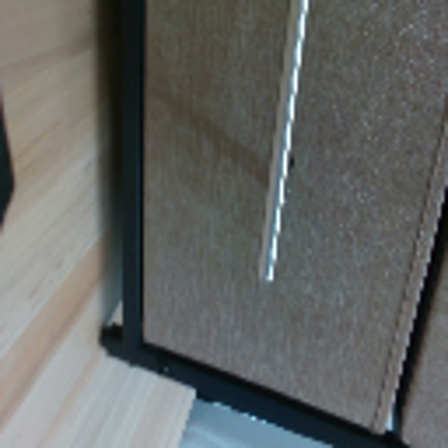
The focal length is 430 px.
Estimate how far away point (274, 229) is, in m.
0.278
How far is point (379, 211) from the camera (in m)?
0.277
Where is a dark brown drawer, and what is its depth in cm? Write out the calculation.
Position in the image: (211, 194)
Opposite edges: (145, 215), (418, 215)
Apparent span = 418 − 145 = 273 px
Real span ≈ 18.5 cm
Distance from the camera = focal length × real span ÷ apparent span = 430 × 18.5 ÷ 273 = 29.1 cm
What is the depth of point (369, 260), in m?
0.287
